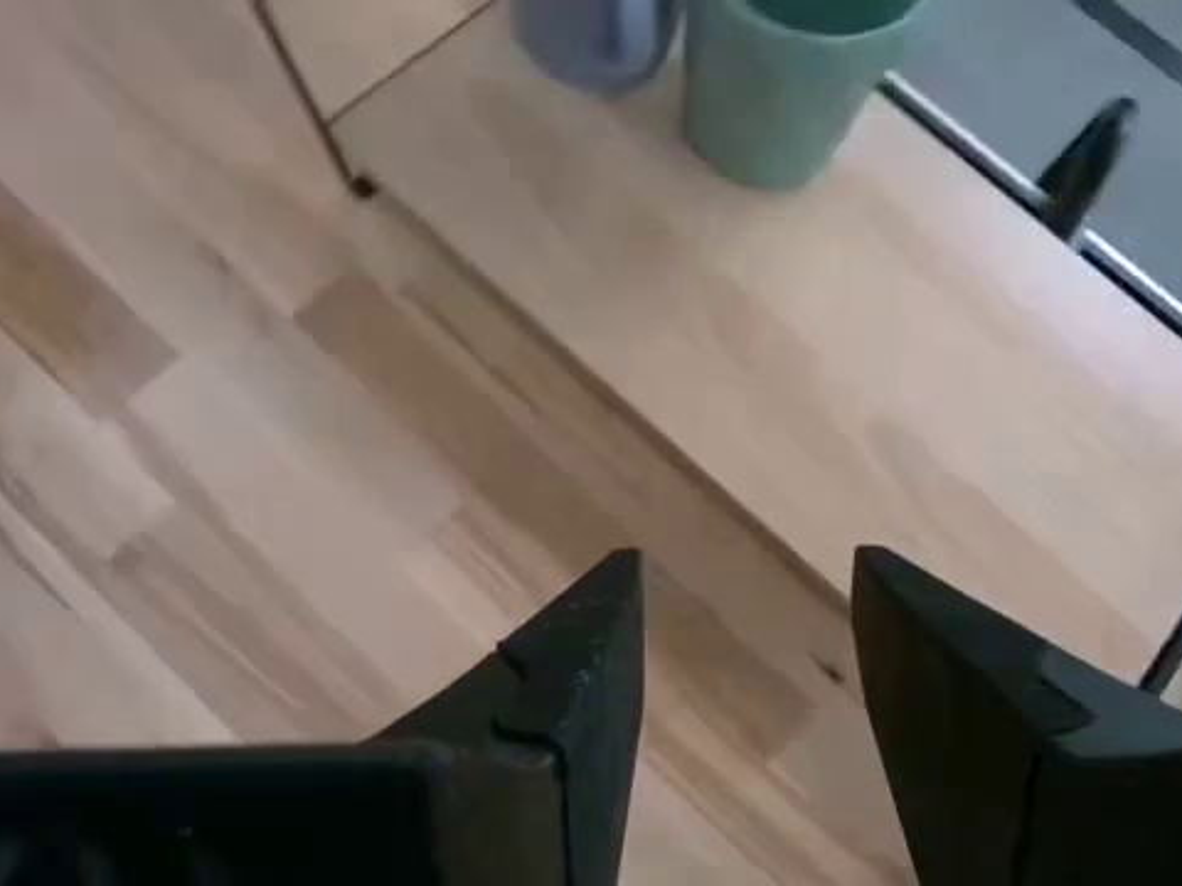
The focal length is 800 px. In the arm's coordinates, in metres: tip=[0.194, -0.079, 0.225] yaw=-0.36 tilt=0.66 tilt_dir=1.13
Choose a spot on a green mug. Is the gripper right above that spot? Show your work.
Green mug: at (791, 60)
Where the gripper would land: (666, 658)
Gap right in the image ≈ 0.033 m
Gap up in the image ≈ 0.191 m
Image right, in the arm's axes = (cos(yaw), sin(yaw)) = (cos(-0.36), sin(-0.36)) = (0.936, -0.352)
Image up, in the arm's axes = (-sin(yaw), cos(yaw)) = (0.352, 0.936)
Move = gap right × image right + gap up × image up = 0.033 × (0.936, -0.352) + 0.191 × (0.352, 0.936) = (0.098, 0.167) m
Target = tip + move = (0.194, -0.079) + (0.098, 0.167) = (0.292, 0.088) m
Length of the move = √(0.098² + 0.167²) = 0.194 m
Lined up (within 0.02 m)? 0.194 ≥ 0.02, so no
